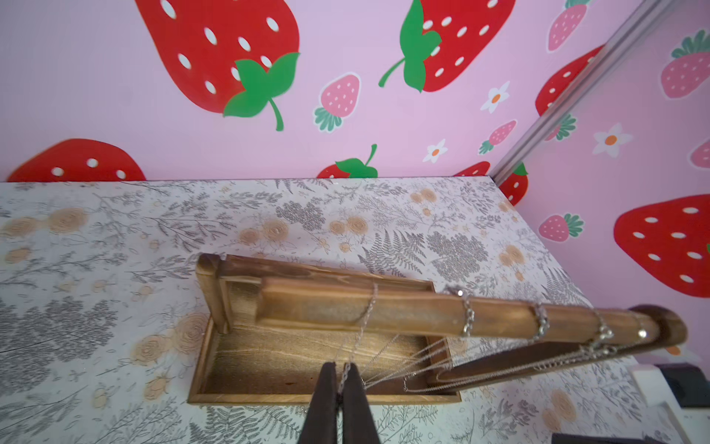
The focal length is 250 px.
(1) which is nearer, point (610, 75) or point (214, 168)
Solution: point (214, 168)
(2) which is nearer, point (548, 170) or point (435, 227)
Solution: point (435, 227)
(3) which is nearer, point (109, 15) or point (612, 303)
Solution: point (109, 15)
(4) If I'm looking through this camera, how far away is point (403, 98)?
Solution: around 449 mm
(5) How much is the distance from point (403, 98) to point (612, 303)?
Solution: around 614 mm
